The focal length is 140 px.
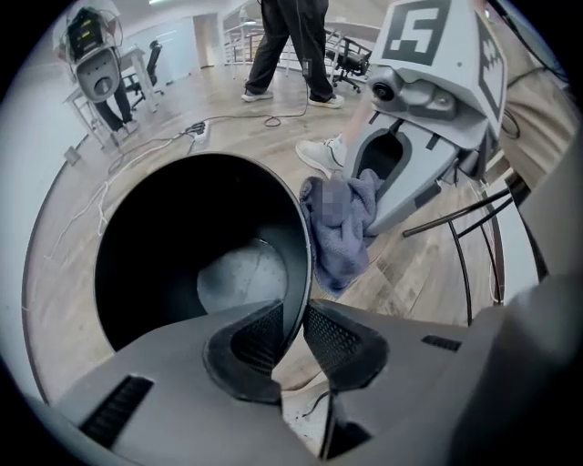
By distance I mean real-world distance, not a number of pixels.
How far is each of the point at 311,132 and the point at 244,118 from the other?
0.39 meters

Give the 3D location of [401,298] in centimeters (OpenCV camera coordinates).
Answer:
(33.0, 19.9, 33.0)

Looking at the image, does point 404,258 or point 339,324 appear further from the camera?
point 404,258

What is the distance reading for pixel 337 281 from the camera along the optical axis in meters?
0.11

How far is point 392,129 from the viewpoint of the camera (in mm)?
84

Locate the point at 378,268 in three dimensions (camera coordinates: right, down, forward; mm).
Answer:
(253, 107, 360)

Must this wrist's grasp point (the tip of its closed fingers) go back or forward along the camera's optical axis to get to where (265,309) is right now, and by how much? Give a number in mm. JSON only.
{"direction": "back", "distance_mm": 28}

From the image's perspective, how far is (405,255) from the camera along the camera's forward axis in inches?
15.17

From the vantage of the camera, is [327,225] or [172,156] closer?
[327,225]

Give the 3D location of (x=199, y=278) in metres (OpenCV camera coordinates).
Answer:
(-0.131, 0.065, 0.167)

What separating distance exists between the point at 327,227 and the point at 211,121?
959 mm

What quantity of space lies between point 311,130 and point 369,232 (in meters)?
0.72

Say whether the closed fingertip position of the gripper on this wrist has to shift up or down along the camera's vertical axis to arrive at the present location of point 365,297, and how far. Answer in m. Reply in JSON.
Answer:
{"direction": "down", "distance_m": 0.121}

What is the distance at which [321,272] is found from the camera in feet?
0.39

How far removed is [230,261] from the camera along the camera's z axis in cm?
17.4

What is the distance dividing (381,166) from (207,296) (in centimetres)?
25.5

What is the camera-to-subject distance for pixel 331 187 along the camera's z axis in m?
0.11

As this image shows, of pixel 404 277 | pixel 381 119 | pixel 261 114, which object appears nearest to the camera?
pixel 381 119

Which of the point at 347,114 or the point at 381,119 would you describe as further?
the point at 347,114

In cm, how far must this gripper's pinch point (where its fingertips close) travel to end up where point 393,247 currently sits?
42.8

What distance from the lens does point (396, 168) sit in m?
0.08

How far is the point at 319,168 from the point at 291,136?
0.26m

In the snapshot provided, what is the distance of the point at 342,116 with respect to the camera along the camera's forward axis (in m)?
0.74

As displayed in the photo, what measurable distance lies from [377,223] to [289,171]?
43.6 centimetres

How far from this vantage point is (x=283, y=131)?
580 mm

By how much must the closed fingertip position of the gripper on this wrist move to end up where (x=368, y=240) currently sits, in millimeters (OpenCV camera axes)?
(62, -46, 7)

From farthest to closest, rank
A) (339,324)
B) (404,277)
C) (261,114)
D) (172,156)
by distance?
1. (261,114)
2. (172,156)
3. (404,277)
4. (339,324)
